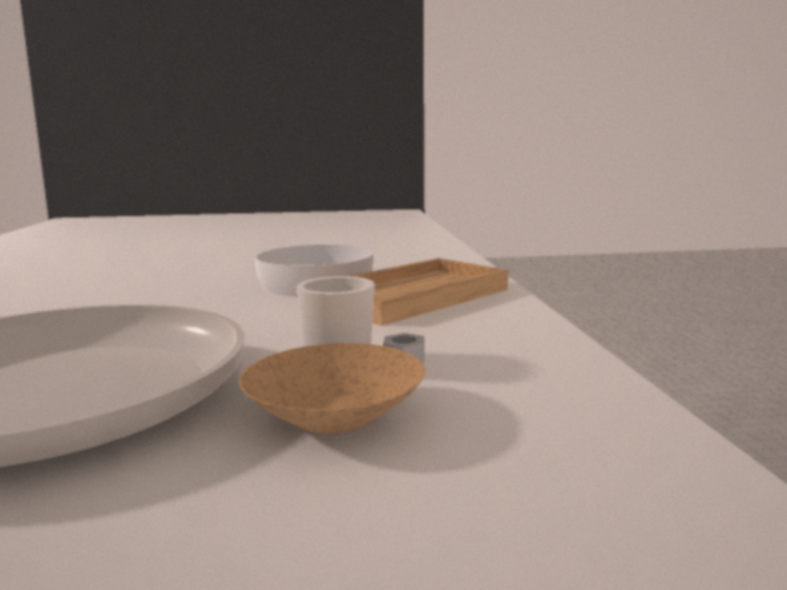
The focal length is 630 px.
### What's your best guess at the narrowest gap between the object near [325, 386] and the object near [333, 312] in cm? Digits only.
1.3

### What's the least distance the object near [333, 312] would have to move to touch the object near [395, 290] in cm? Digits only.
5.9

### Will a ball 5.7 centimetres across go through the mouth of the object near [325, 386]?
yes

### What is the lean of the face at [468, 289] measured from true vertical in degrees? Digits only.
0

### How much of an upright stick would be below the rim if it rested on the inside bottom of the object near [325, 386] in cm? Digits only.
2.1

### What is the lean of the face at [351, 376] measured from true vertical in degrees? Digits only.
51

